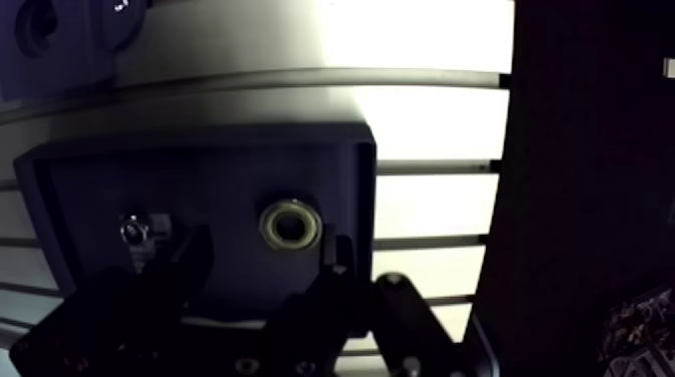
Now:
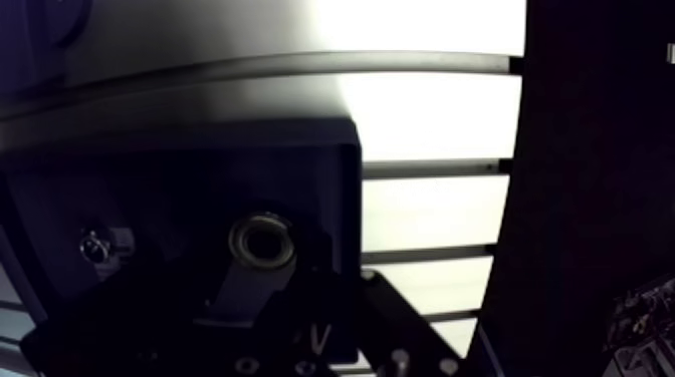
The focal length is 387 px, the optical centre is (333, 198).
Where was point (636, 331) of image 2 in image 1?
[631, 341]
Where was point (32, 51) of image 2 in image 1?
[91, 53]
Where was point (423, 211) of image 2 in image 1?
[424, 203]
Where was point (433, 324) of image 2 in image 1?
[433, 309]
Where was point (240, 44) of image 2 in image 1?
[274, 58]
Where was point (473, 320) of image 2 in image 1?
[468, 305]
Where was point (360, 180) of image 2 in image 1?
[374, 175]
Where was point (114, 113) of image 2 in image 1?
[159, 112]
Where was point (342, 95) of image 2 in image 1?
[358, 104]
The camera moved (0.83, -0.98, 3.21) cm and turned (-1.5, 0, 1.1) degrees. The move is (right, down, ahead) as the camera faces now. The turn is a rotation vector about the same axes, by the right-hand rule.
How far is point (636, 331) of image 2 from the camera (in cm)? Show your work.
In image 1: (631, 341)
Lens distortion: too large to triangulate
Estimated depth ≈ 142.1 cm
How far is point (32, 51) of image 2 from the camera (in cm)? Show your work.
In image 1: (91, 53)
Lens distortion: too large to triangulate
Estimated depth ≈ 11.8 cm
